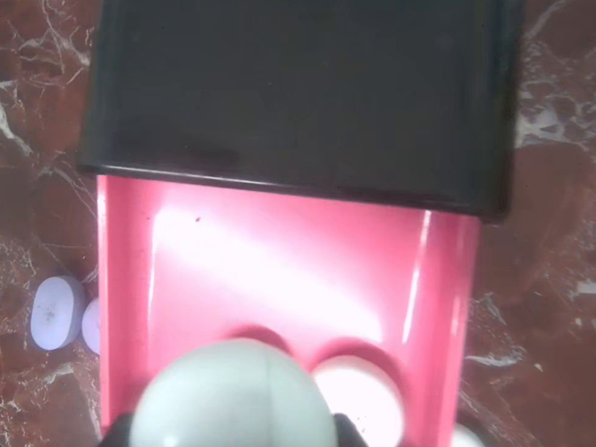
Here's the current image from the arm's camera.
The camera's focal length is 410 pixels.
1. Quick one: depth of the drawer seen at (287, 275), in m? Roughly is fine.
0.22 m
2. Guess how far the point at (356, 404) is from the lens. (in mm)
211 mm
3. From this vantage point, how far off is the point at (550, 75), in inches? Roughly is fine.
13 in
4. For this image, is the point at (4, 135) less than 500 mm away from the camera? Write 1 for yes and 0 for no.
1
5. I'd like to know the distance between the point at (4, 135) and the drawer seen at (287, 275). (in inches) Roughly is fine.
14 in
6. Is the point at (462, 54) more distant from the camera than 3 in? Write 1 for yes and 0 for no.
1
